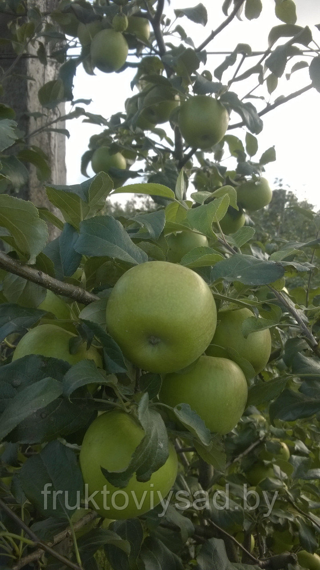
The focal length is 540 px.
Question: Is the unripe apple at (202, 121) more remote from the camera than the spot at pixel (178, 243)?
Answer: Yes

Question: Tell me if the small green apple at (162, 315) is beyond 0.23 metres from the camera.
Answer: Yes

Question: depth from camera for the green leaf at (146, 448)
In metres, please. Use a full sentence.
Answer: The image puts the green leaf at (146, 448) at a depth of 0.325 metres.

Question: How far does the camera sit from the spot at pixel (192, 304) in metres? Use a full sentence.
Answer: The camera's distance to the spot at pixel (192, 304) comes out to 0.368 metres.

Question: Could you estimate how far the spot at pixel (126, 445) is from the camera in metres? Use a full sentence.
Answer: In this image, the depth of the spot at pixel (126, 445) is roughly 0.372 metres.

Question: Next, the distance between the small green apple at (162, 315) and the green leaf at (146, 448). In metres, please. Use a full sentence.
Answer: In the real scene, the small green apple at (162, 315) and the green leaf at (146, 448) are separated by 0.087 metres, point to point.

